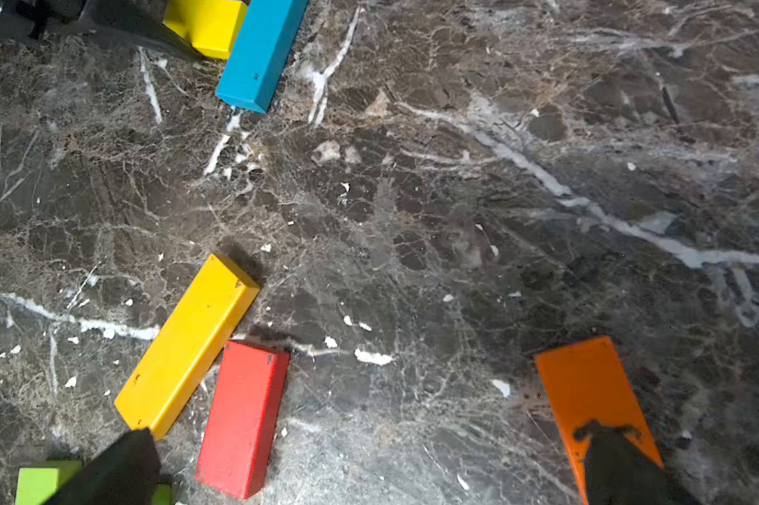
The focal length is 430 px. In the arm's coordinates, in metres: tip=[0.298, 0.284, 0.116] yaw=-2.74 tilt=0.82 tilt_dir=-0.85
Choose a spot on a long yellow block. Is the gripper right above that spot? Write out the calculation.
Long yellow block: pixel (174, 364)
Where the gripper would land: (439, 402)
Gap right in the picture: about -0.131 m
Gap up in the picture: about 0.013 m
Picture right, in the arm's axes = (cos(yaw), sin(yaw)) = (cos(-2.74), sin(-2.74)) = (-0.920, -0.391)
Picture up, in the arm's axes = (-sin(yaw), cos(yaw)) = (0.391, -0.920)
Move = gap right * picture right + gap up * picture up = -0.131 * (-0.920, -0.391) + 0.013 * (0.391, -0.920) = (0.126, 0.039) m
New position = tip + move = (0.298, 0.284) + (0.126, 0.039) = (0.424, 0.323) m
Length of the move = sqrt(0.126^2 + 0.039^2) = 0.132 m
Lined up (within 0.02 m)? 0.132 >= 0.02, so no
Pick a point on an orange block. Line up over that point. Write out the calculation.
Orange block: pixel (583, 375)
Where the gripper would land: (439, 402)
Gap right in the picture: about 0.057 m
Gap up in the picture: about 0.013 m
Picture right, in the arm's axes = (cos(yaw), sin(yaw)) = (cos(-2.74), sin(-2.74)) = (-0.920, -0.391)
Picture up, in the arm's axes = (-sin(yaw), cos(yaw)) = (0.391, -0.920)
Move = gap right * picture right + gap up * picture up = 0.057 * (-0.920, -0.391) + 0.013 * (0.391, -0.920) = (-0.047, -0.034) m
New position = tip + move = (0.298, 0.284) + (-0.047, -0.034) = (0.251, 0.250) m
Length of the move = sqrt((-0.047)^2 + (-0.034)^2) = 0.058 m
Lined up to begin with (within 0.02 m)? 0.058 >= 0.02, so no
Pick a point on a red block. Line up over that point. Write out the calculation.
Red block: pixel (234, 454)
Where the gripper would land: (439, 402)
Gap right in the picture: about -0.094 m
Gap up in the picture: about -0.023 m
Picture right, in the arm's axes = (cos(yaw), sin(yaw)) = (cos(-2.74), sin(-2.74)) = (-0.920, -0.391)
Picture up, in the arm's axes = (-sin(yaw), cos(yaw)) = (0.391, -0.920)
Move = gap right * picture right + gap up * picture up = -0.094 * (-0.920, -0.391) + (-0.023) * (0.391, -0.920) = (0.077, 0.058) m
New position = tip + move = (0.298, 0.284) + (0.077, 0.058) = (0.375, 0.342) m
Length of the move = sqrt(0.077^2 + 0.058^2) = 0.096 m
Lined up to begin with (within 0.02 m)? 0.096 >= 0.02, so no
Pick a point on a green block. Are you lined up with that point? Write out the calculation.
Green block: pixel (43, 478)
Where the gripper would land: (439, 402)
Gap right in the picture: about -0.211 m
Gap up in the picture: about -0.042 m
Picture right, in the arm's axes = (cos(yaw), sin(yaw)) = (cos(-2.74), sin(-2.74)) = (-0.920, -0.391)
Picture up, in the arm's axes = (-sin(yaw), cos(yaw)) = (0.391, -0.920)
Move = gap right * picture right + gap up * picture up = -0.211 * (-0.920, -0.391) + (-0.042) * (0.391, -0.920) = (0.178, 0.121) m
New position = tip + move = (0.298, 0.284) + (0.178, 0.121) = (0.476, 0.405) m
Length of the move = sqrt(0.178^2 + 0.121^2) = 0.215 m
Lined up (within 0.02 m)? 0.215 >= 0.02, so no
